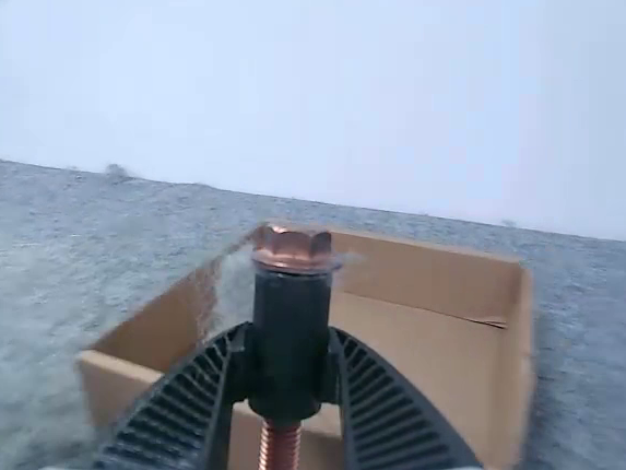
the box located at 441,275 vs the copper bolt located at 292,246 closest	copper bolt
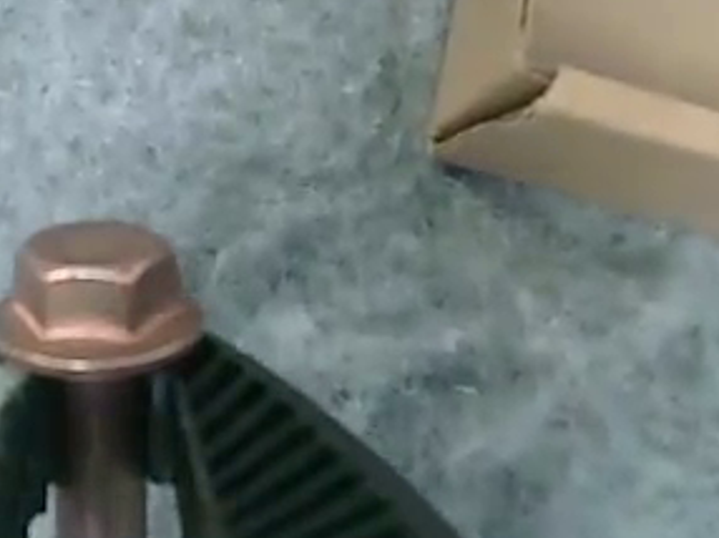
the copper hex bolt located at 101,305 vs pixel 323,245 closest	copper hex bolt located at 101,305
